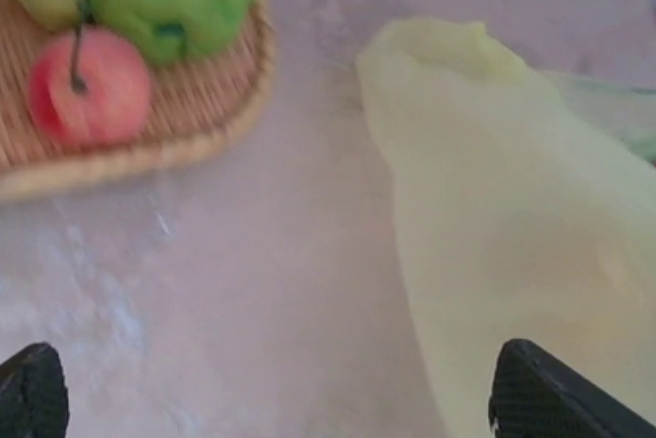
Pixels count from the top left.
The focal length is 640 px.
- If the hand sits mid-frame, which side of it, left or right, has less room to spare because of the red apple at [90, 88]?
- left
- Which half of a mirrored copy of this photo contains the red apple, right or left?
- right
